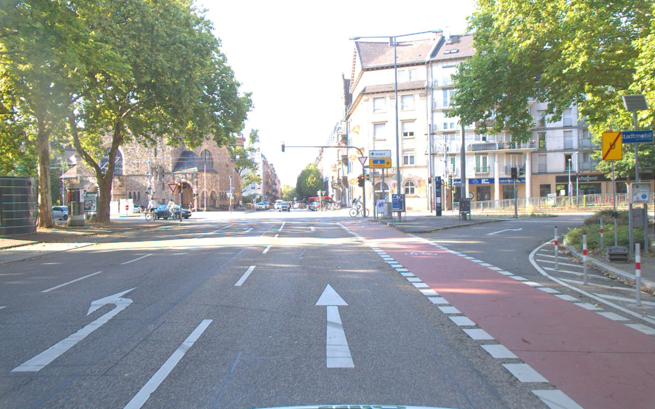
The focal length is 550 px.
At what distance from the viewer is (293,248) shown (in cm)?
1695

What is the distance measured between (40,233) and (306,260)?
21040 mm

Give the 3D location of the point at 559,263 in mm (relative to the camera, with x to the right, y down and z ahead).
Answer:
(5154, 1345, 12531)

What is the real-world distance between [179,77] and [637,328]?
28787 mm

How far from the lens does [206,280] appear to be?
10237 millimetres

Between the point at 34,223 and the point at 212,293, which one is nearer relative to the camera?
the point at 212,293

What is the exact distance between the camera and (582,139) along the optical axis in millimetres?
68628

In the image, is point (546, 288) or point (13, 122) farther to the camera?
point (13, 122)

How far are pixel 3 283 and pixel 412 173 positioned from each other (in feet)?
212

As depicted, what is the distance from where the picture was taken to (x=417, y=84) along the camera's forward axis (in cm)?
7284

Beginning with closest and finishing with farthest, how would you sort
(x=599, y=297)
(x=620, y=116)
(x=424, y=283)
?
(x=599, y=297) → (x=424, y=283) → (x=620, y=116)

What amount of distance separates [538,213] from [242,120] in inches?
914

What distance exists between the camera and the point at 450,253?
15.1 meters

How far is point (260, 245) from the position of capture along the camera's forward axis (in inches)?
723

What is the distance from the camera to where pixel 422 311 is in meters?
7.69

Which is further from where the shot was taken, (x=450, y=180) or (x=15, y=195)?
(x=450, y=180)

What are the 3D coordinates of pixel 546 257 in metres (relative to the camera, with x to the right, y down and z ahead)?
(5.43, 1.36, 14.04)

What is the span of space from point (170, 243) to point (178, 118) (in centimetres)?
2054

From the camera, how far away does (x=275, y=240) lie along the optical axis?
65.7 ft

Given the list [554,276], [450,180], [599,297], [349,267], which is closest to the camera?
[599,297]

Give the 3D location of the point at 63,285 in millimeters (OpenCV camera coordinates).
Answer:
(-4938, 1475, 10112)

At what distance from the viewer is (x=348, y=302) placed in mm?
8177

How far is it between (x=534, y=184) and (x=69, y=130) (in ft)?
180
